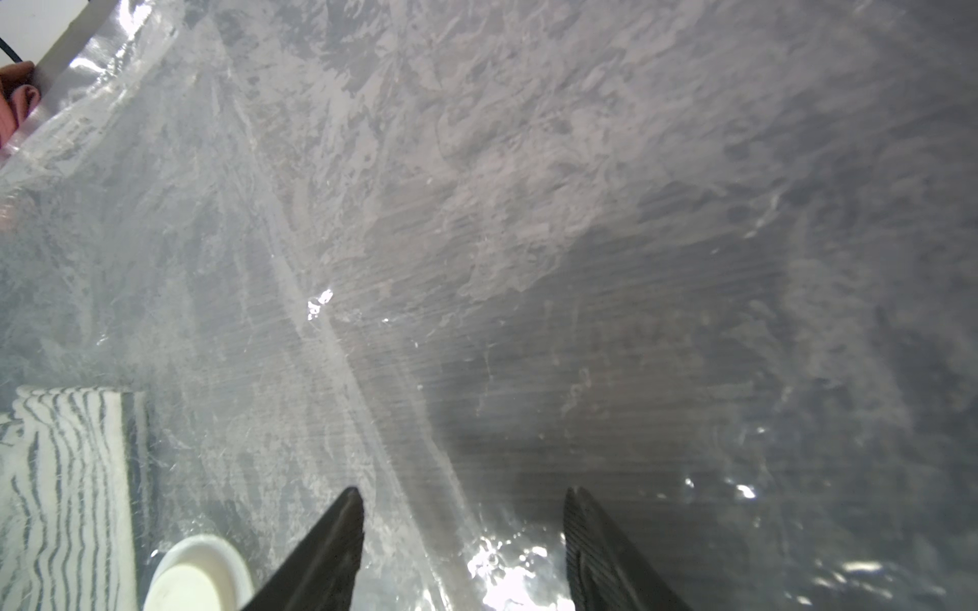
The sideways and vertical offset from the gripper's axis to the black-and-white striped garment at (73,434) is 269 millimetres to the left and 84 millimetres down.
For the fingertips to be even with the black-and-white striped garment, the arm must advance 104 millimetres.
